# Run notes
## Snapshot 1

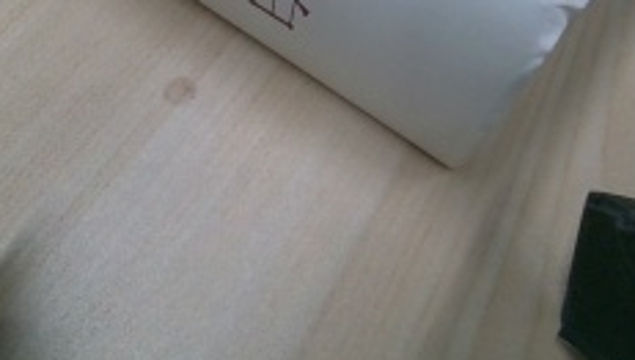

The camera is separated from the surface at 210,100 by 11.4 centimeters.
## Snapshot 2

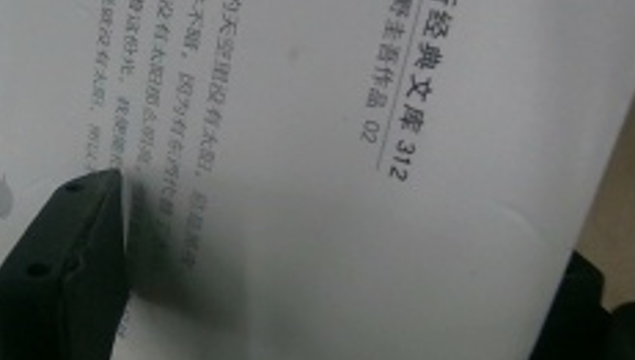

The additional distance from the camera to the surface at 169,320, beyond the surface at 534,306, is 2.2 centimeters.
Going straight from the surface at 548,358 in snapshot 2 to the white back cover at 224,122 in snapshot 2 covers 5.5 centimeters.
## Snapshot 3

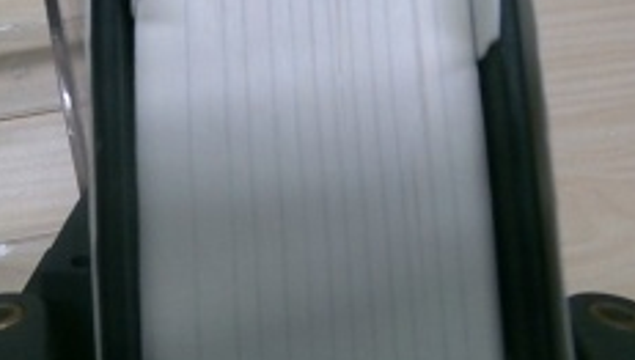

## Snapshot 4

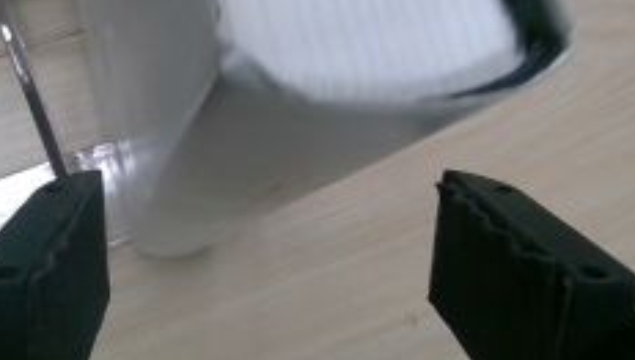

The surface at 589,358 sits 7.7 centimeters from the camera.
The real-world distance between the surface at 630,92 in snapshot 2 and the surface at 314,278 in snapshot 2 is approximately 4.5 centimeters.
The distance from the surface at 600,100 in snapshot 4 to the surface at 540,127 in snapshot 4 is 4.2 centimeters.
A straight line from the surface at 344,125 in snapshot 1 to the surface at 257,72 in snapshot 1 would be 2.0 centimeters long.
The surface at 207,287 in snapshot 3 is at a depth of 6.2 centimeters.
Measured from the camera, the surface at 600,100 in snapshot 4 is 34.7 centimeters away.
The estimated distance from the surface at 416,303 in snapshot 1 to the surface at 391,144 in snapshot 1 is 3.0 centimeters.
